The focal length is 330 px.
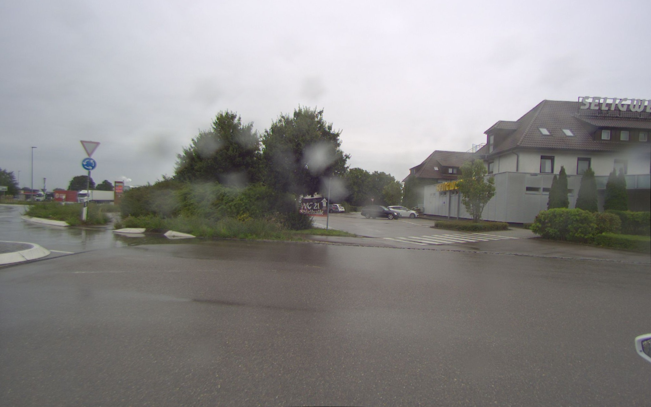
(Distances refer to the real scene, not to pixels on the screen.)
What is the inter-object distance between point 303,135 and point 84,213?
10902mm

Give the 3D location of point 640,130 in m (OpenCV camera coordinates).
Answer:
(28.05, -6.48, 29.93)

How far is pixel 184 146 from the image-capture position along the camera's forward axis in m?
29.0

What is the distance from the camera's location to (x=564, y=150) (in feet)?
96.5

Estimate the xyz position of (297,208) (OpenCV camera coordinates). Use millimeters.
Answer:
(-1651, 109, 17807)

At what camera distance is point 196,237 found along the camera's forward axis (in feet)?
42.8

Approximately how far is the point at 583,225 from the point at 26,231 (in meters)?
19.5

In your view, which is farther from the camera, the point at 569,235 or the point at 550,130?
the point at 550,130

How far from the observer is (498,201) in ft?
82.0

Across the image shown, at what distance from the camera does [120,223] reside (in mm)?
13772

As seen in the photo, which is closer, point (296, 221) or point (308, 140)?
point (308, 140)

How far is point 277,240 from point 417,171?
2025 inches

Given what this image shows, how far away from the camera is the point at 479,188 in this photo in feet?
66.4

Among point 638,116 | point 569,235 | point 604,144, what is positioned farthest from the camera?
point 638,116

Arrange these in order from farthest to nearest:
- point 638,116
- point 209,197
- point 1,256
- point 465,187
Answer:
1. point 638,116
2. point 465,187
3. point 209,197
4. point 1,256

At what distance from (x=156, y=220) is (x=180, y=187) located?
31.1 ft

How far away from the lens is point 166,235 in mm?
13769

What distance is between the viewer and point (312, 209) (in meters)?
17.5

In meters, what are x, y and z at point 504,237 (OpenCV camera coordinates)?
(7.91, 1.37, 14.97)

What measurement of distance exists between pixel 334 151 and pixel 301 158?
1860mm

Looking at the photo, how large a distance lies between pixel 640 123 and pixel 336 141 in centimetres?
3071

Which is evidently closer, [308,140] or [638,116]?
[308,140]

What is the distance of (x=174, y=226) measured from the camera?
533 inches
